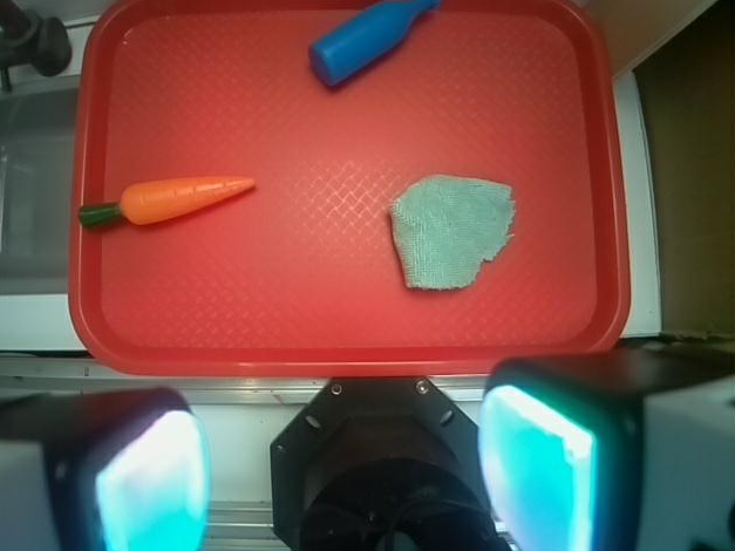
Guess how far the spot at pixel [311, 144] is from the lens. Measure in inches. No need to be exact. Return JSON.
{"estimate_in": 12}

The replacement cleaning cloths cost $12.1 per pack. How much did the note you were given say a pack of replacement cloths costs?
$12.1

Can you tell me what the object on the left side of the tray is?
A toy carrot

Give me the range from the camera to the spot at pixel [5, 376]. Measure in inches. No need to be exact. Return JSON.
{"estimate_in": 10}

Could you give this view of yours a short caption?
Three items on a red tray

Work out how far the crumpled teal cloth @ [451, 231] is from the camera's viewpoint. Measure in inches. No need to be exact. Return JSON.
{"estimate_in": 11}

What's the straight distance from the spot at pixel [461, 429] over to the orange carrot @ [176, 199] in inches? No need to be exact. Return JSON.
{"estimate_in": 10}

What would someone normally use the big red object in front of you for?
Carrying or serving food

